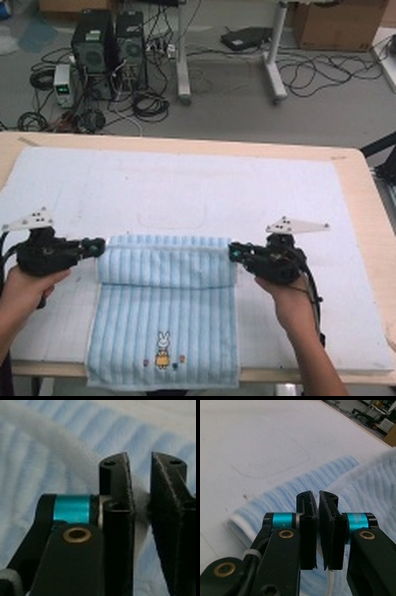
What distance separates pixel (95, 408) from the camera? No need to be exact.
257mm.

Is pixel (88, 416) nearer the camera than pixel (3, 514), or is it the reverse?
Pixel (3, 514).

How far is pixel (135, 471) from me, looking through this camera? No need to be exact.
210mm.

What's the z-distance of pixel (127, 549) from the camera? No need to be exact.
79mm.

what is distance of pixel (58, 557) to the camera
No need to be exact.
63mm.

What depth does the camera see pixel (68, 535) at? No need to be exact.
69mm.

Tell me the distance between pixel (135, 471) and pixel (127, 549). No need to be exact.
135mm.

